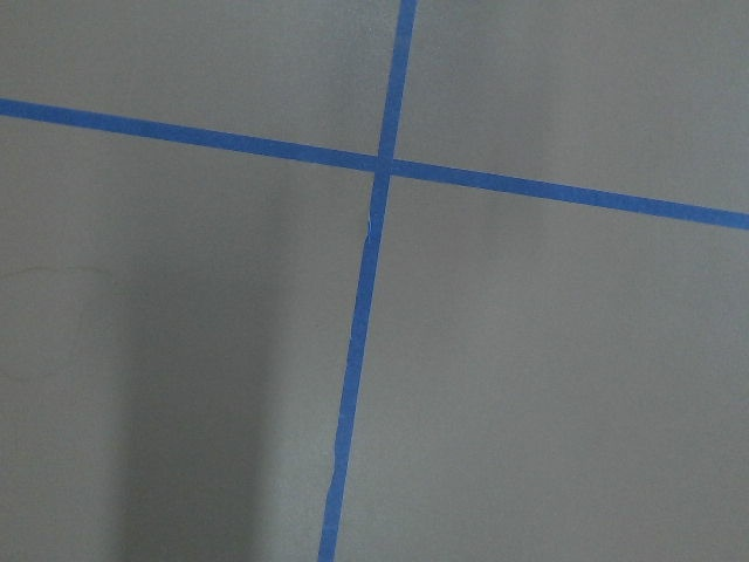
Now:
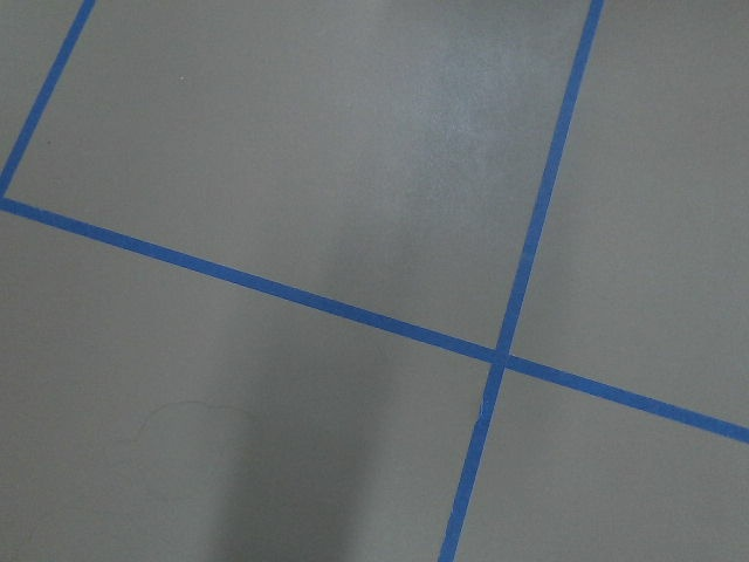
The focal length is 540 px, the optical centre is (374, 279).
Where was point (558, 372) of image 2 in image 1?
[451, 171]
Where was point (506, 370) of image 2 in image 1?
[391, 177]
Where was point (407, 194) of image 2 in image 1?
out of view
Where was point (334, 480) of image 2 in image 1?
[219, 326]
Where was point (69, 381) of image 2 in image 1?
out of view
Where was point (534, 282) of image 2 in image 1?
[413, 71]
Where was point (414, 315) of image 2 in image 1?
[280, 130]
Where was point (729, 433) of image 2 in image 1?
[640, 208]
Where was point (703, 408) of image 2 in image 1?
[612, 185]
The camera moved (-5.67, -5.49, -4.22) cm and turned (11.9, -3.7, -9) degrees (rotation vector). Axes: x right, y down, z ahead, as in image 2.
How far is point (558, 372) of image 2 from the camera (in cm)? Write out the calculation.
In image 1: (451, 171)
Lens distortion: small
Corrected for the turn = (451, 171) rotated by (-11.9, 3.7, 9) degrees = (492, 300)
Shift in y = 300 - 372 = -72 px
Pixels from centre = 300 - 279 = 21 px
Depth = (focal length · move down - pixels from centre · move ahead) / shift = (540 · (-5.49) - 21 · (-4.22)) / (-72) = (-2964.6 - (-88.62)) / (-72) = -2875.98 / (-72) = 39.9 cm
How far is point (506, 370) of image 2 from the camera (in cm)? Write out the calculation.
In image 1: (391, 177)
Lens distortion: small
Corrected for the turn = (391, 177) rotated by (-11.9, 3.7, 9) degrees = (432, 296)
Shift in x = 432 - 506 = -74 px
Pixels from centre = 432 - 374 = 58 px
Depth = (focal length · move right - pixels from centre · move ahead) / shift = (540 · (-5.67) - 58 · (-4.22)) / (-74) = (-3061.8 - (-244.76)) / (-74) = -2817.04 / (-74) = 38.1 cm
